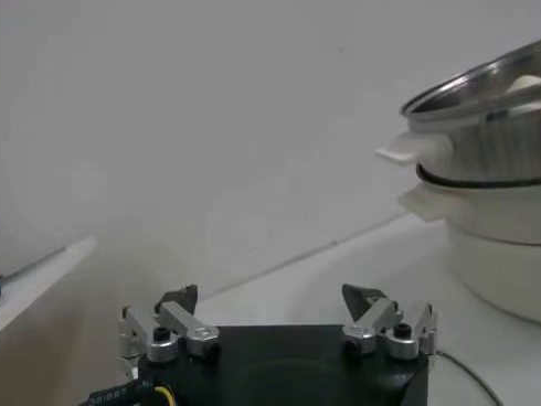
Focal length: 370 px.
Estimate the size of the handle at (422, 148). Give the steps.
Real size ~ 7.0 cm
Edge pixels: (380, 148), (452, 148)
Size in the image = 452 - 380 = 72 px
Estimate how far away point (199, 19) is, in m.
0.607
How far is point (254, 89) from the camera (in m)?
0.632
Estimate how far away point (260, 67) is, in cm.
62.4
